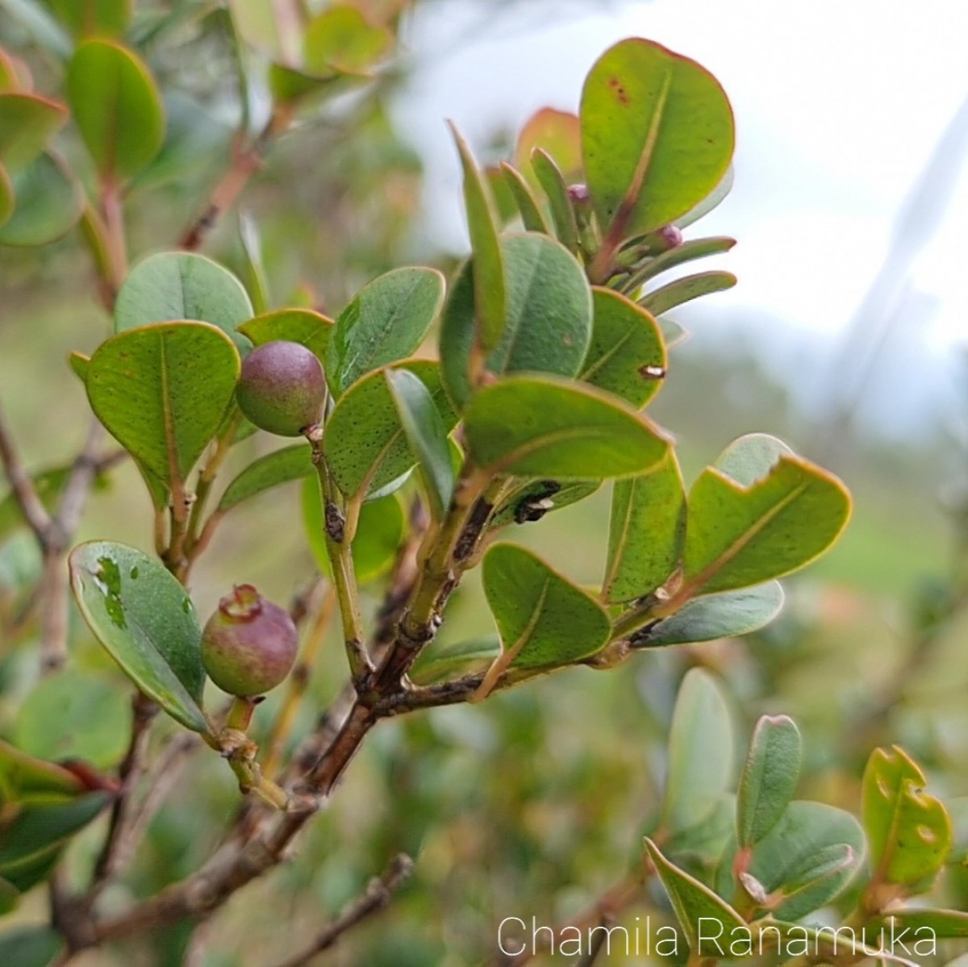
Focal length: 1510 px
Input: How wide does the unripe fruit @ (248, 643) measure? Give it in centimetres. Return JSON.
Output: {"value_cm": 1.0}
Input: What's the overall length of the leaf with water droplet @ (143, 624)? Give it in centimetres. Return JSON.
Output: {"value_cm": 2.3}
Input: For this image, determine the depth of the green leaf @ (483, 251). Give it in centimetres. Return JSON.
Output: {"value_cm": 13.0}
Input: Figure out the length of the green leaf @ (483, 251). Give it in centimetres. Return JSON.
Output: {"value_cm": 1.9}
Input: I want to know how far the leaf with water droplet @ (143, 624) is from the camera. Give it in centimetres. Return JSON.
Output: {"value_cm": 15.7}
